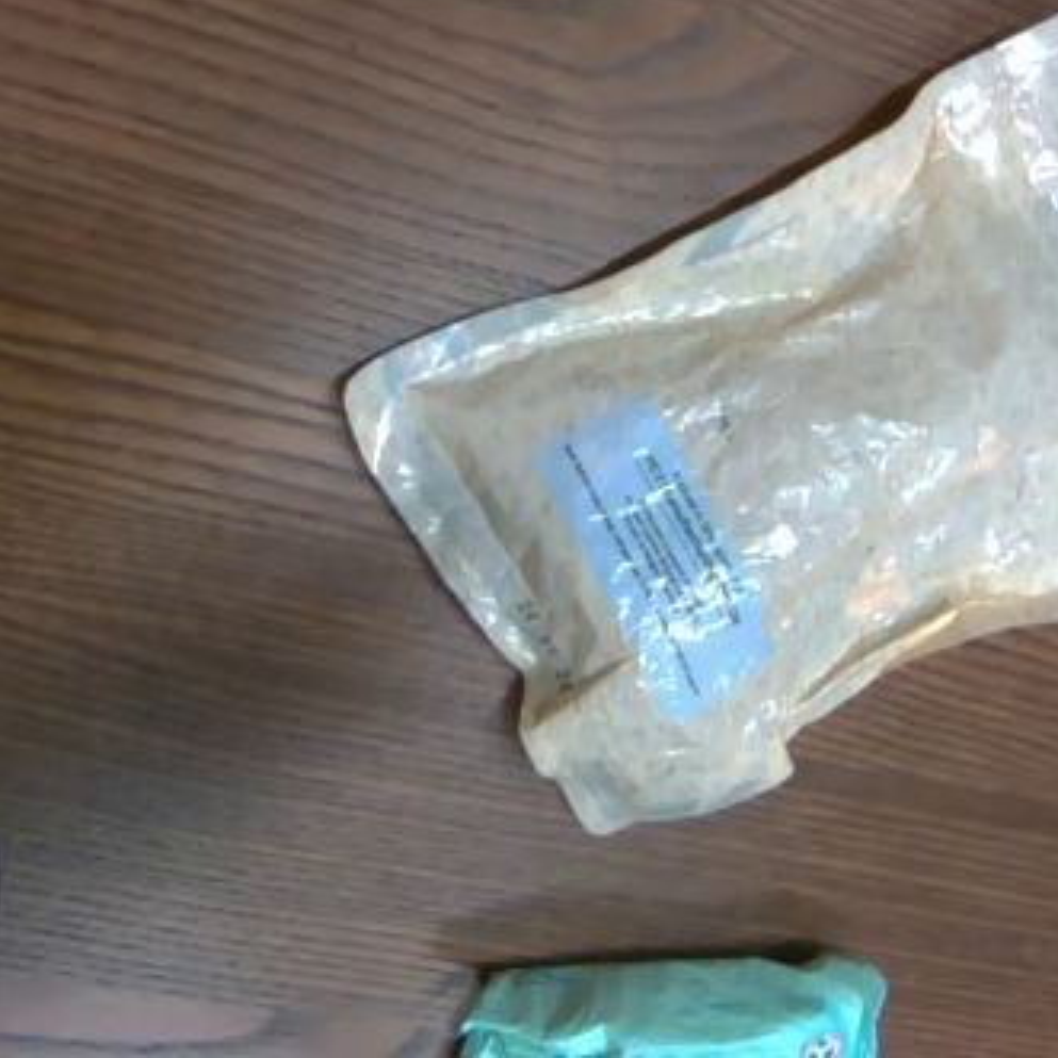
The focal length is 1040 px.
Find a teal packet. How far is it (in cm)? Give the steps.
Pixel: (714, 1008)
Edge pixels: (474, 1006), (880, 1006)
Size in pixels = 880 - 474 = 406 px
Actual size ≈ 11.3 cm
Distance = focal length * actual size / size in pixels = 1040 * 11.3 / 406 = 28.9 cm
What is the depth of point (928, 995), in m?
0.315
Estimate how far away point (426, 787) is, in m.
0.276
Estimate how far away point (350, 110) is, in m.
0.262
